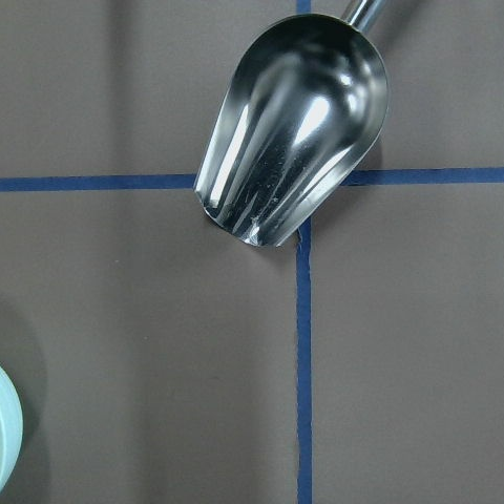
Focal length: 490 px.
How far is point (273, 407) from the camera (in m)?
0.337
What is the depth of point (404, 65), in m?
0.326
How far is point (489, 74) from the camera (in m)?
0.321
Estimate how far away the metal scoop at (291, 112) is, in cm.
30.5
